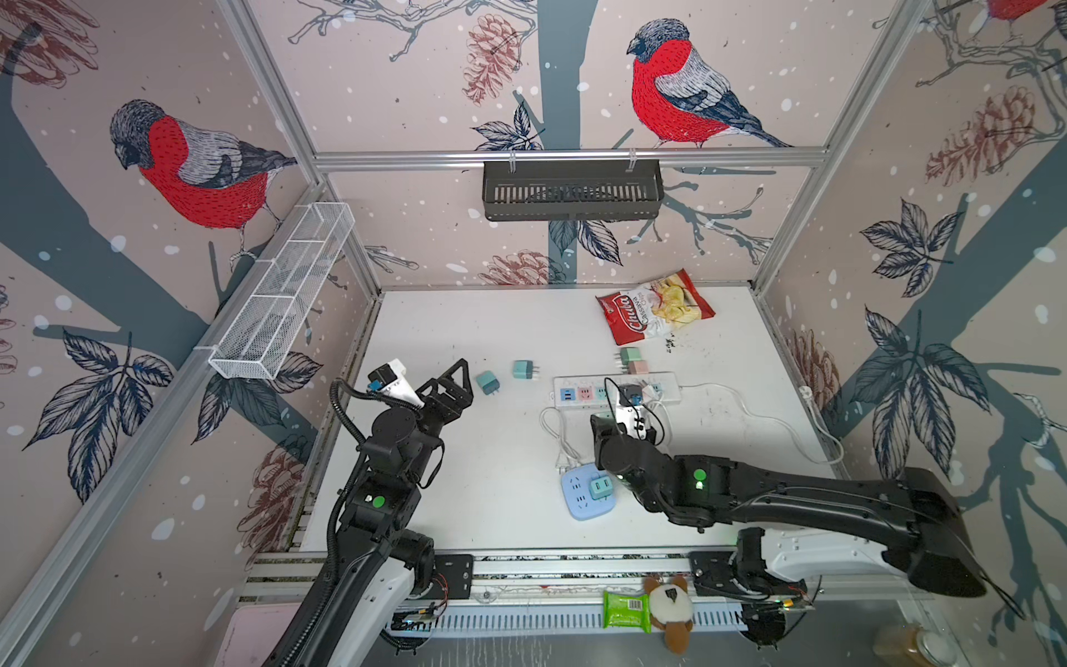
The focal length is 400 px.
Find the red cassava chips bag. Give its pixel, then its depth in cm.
(658, 307), 110.5 cm
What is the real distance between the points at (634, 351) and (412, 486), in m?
0.68
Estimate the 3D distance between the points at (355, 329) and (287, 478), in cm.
44.9
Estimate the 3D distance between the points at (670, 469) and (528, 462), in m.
0.41
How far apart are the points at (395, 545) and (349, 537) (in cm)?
6.9
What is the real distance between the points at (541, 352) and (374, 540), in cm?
63.2
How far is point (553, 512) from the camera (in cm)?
82.0
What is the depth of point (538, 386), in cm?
102.5
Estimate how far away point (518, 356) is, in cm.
108.4
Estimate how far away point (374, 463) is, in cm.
54.9
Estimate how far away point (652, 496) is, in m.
0.53
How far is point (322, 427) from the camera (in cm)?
100.2
